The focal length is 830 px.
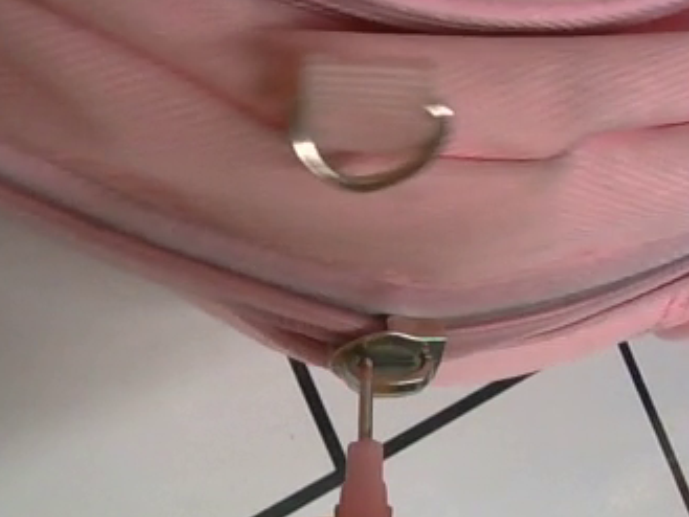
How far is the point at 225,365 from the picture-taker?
196mm

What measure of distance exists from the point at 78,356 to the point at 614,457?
0.154m

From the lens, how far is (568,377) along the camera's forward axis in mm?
240

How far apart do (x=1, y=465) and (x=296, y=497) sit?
67 millimetres

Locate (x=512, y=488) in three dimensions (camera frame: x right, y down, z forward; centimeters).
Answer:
(4.5, 6.3, 22.4)

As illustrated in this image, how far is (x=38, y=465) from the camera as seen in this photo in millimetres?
174

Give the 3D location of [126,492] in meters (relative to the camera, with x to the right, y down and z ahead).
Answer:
(-0.048, 0.052, 0.181)

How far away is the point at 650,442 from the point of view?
0.248 m

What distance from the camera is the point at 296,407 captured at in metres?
0.202

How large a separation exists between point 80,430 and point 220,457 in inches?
1.29

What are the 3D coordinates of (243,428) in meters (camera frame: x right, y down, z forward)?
(-0.024, 0.040, 0.196)

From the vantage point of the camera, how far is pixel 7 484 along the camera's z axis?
0.561ft

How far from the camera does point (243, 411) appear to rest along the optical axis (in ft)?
0.644

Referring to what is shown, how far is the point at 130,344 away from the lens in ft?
0.615

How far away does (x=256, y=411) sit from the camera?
19.8 centimetres
